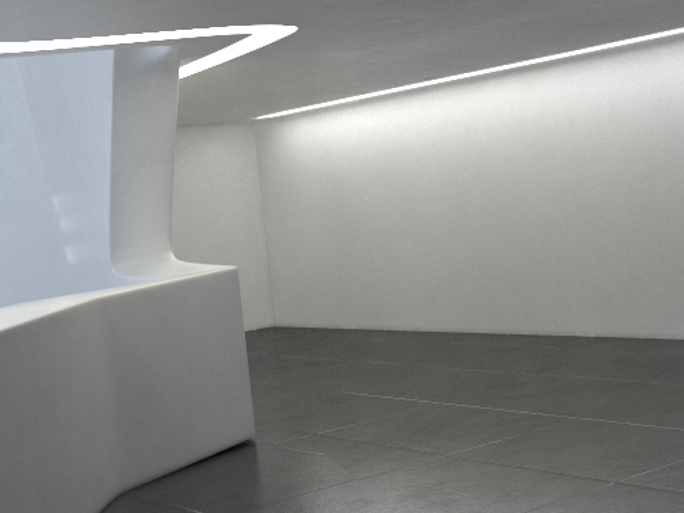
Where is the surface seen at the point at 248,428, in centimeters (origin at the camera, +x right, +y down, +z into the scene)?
(-92, 168, 1184)

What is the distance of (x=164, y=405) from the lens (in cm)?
1072

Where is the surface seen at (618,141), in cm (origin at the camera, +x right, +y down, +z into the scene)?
(367, -155, 1645)

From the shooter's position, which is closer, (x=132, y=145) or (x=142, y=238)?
(x=132, y=145)

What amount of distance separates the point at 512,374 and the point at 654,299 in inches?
113

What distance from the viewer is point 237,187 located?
22.2m

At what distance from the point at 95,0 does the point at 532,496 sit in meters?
4.71

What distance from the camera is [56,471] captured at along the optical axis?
28.0 feet

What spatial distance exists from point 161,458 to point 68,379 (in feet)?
6.21

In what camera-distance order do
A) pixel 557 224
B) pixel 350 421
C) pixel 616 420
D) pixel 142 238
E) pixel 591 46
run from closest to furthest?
pixel 616 420 < pixel 350 421 < pixel 142 238 < pixel 591 46 < pixel 557 224

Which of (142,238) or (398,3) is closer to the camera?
(398,3)

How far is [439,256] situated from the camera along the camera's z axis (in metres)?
19.2

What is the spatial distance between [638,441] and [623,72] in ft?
23.5

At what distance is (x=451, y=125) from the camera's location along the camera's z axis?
18660mm

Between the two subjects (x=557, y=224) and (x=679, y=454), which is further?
(x=557, y=224)

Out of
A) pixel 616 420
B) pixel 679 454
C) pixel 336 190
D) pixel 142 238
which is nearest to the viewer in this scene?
pixel 679 454

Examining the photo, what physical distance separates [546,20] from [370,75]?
3.95 m

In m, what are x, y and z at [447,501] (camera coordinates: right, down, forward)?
(0.76, 1.79, 9.01)

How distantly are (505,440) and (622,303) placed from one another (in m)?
6.33

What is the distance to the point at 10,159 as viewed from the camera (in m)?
15.7

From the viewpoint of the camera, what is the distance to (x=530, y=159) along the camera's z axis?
17.6 metres

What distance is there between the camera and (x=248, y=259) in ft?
73.2

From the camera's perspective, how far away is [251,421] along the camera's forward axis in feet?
39.0
